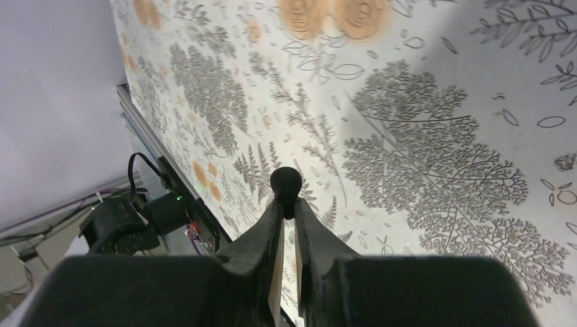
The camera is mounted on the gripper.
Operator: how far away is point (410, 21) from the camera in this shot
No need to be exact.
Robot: ~127 millimeters.
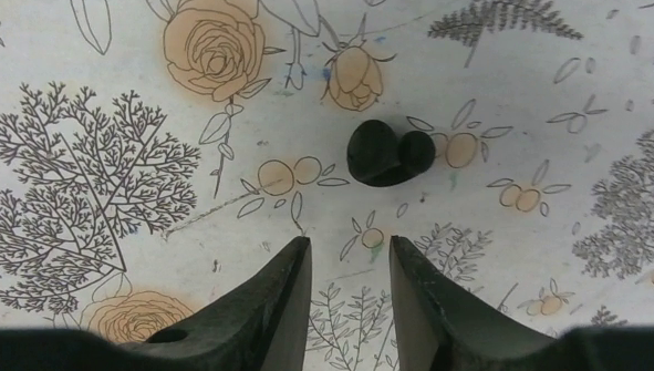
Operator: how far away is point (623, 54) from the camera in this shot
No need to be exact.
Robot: ~148 millimeters.
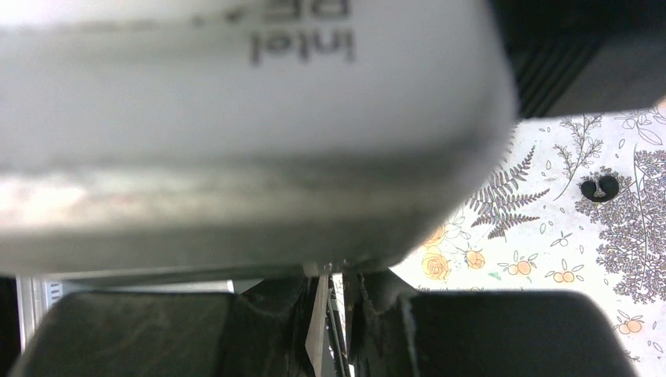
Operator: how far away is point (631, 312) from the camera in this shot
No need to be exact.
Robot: ~292 millimeters.
